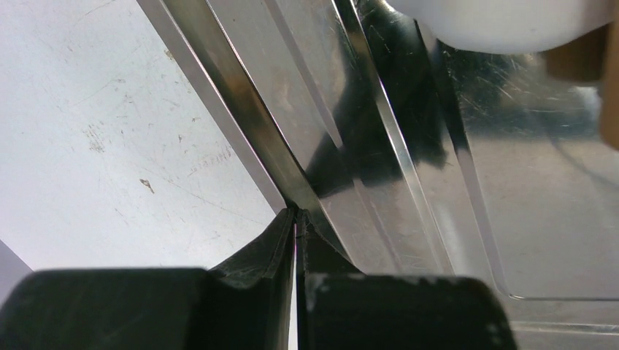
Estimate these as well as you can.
Query: From where this photo was taken, how far away is the surface at [576, 270] in cm? A rough figure will do. Just the number.
Result: 13
Query: From where the camera is, is the surface at [252, 99] the more distant one compared to the surface at [148, 222]? Reply YES or NO.
Result: NO
Query: Give the depth of the surface at [590, 180] relative to the camera. Measure in cm. A rough figure will do. Just the number.
Result: 11
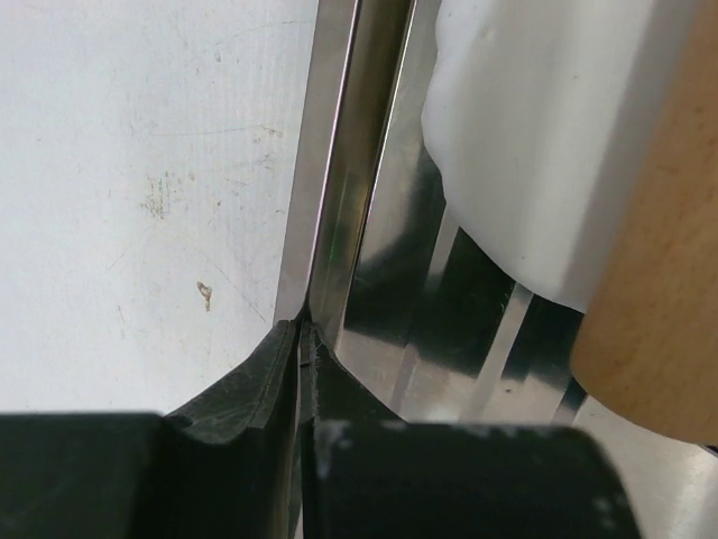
Query: From where this photo was taken, how far away is the surface at [92, 401] in cm? A rough figure will do. Just the number.
Result: 23
Query: From where the camera is, is the surface at [82, 151] the more distant one compared to the surface at [368, 403]? Reply YES or NO.
Result: YES
Query: Give the depth of the surface at [364, 462] relative to the camera. Measure in cm. A rough figure will do. Just the number.
Result: 3
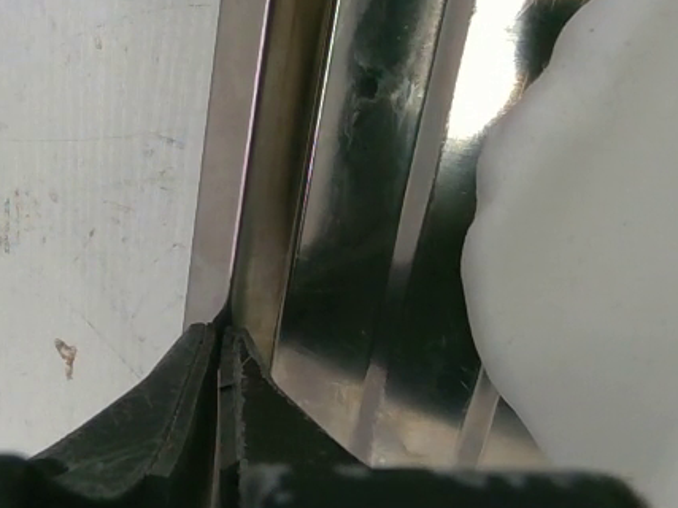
Query: From where this photo was taken, how far away is the surface at [156, 378] in cm? A rough figure will do. Just the number.
Result: 11
Query: From where the camera is, is the surface at [613, 148] the more distant one compared to the surface at [200, 300]? Reply YES or NO.
Result: NO
Query: Give the depth of the surface at [172, 235] relative to the camera. Measure in cm. A rough figure will do. Just the number.
Result: 16
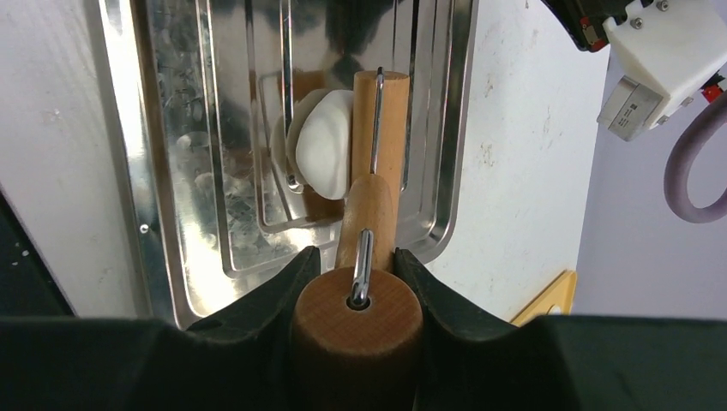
Query: From where this photo was taken, how far away is the surface at [119, 225] in cm? A rough figure will do. Just the number.
Result: 17
Query: From where the camera is, is the surface at [481, 48] the more distant one compared to the surface at [177, 181]? Reply YES or NO.
Result: YES
Query: Give the depth of the surface at [407, 23] relative to the camera. Measure in cm. A rough figure will do. Just the number.
Result: 26
